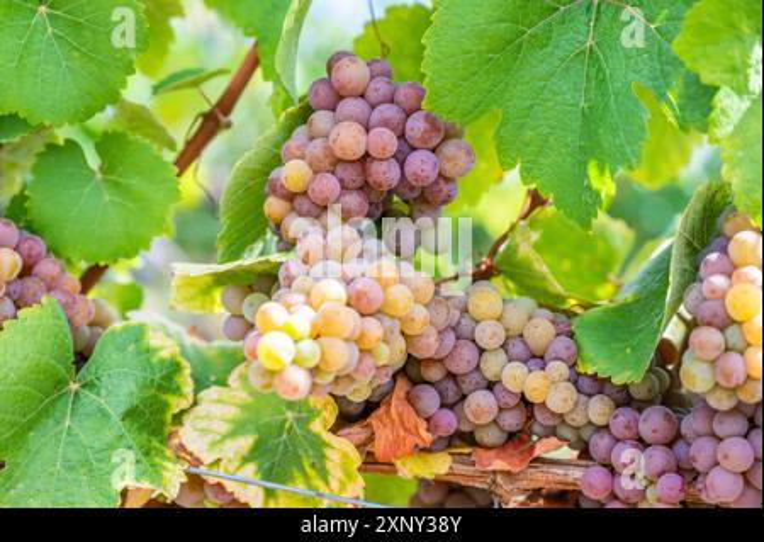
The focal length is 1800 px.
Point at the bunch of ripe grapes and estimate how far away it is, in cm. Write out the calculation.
Location: (508, 374)
Edge pixels: (410, 350), (657, 398)
Apparent size = sqrt((657 - 410)**2 + (398 - 350)**2) = 252 px
Physical size ~ 10.3 cm
Depth = focal length * physical size / apparent size = 1800 * 10.3 / 252 = 73.6 cm
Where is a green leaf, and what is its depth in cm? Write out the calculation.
Location: (649, 296)
Edge pixels: (596, 372), (727, 186)
Apparent size = sqrt((727 - 596)**2 + (372 - 186)**2) = 228 px
Physical size ~ 9.0 cm
Depth = focal length * physical size / apparent size = 1800 * 9.0 / 228 = 71.1 cm
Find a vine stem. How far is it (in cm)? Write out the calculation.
Location: (199, 138)
Edge pixels: (84, 293), (258, 53)
Apparent size = sqrt((258 - 84)**2 + (293 - 53)**2) = 296 px
Physical size ~ 15.1 cm
Depth = focal length * physical size / apparent size = 1800 * 15.1 / 296 = 91.8 cm
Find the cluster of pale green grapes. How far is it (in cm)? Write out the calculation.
Location: (331, 318)
Edge pixels: (245, 354), (428, 277)
Apparent size = sqrt((428 - 245)**2 + (354 - 277)**2) = 199 px
Physical size ~ 7.3 cm
Depth = focal length * physical size / apparent size = 1800 * 7.3 / 199 = 66.0 cm
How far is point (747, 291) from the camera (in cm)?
63.9
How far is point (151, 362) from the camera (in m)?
0.754
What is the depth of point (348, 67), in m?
0.747
